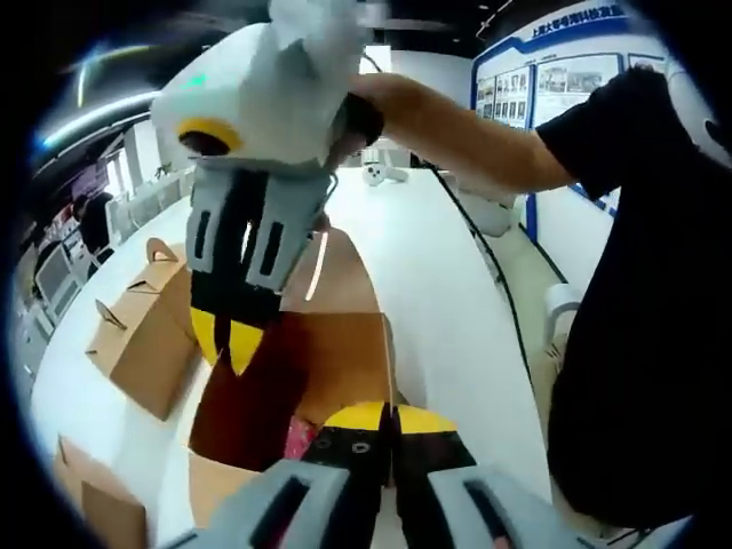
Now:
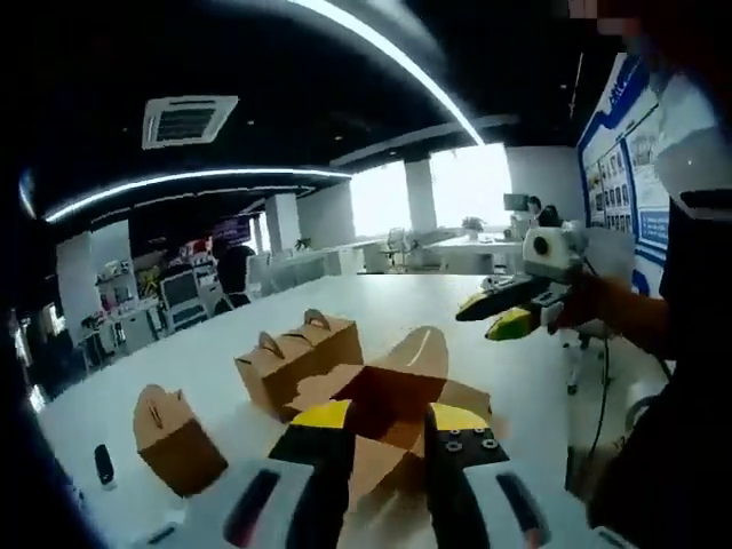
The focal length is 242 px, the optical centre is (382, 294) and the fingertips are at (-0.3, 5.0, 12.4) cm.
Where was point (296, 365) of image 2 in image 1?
[151, 333]
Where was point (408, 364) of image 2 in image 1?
[307, 296]
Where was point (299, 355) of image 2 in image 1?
[143, 314]
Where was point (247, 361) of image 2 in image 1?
[94, 352]
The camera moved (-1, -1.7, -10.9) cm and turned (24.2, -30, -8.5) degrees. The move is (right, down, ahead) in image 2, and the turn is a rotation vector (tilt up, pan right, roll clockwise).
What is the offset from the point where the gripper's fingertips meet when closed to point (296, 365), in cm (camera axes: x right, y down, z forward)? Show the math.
Match in image 1: (151, 333)
Lens distortion: too large to triangulate
Estimated depth ≈ 31.3 cm
Right of the camera ≈ -12.1 cm
Down from the camera ≈ 9.9 cm
From the fingertips = (right, down, depth) - fingertips = (-12.1, 9.9, 31.3) - (-0.3, 5.0, 12.4) = (-11.8, 4.9, 18.9) cm
Between the fingers? no
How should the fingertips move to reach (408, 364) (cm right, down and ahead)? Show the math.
Match in image 1: (307, 296)
Lens distortion: too large to triangulate
Estimated depth ≈ 25.8 cm
Right of the camera ≈ 2.9 cm
Down from the camera ≈ 7.7 cm
From the fingertips = (right, down, depth) - fingertips = (2.9, 7.7, 25.8) - (-0.3, 5.0, 12.4) = (3.2, 2.7, 13.4) cm
Between the fingers? no
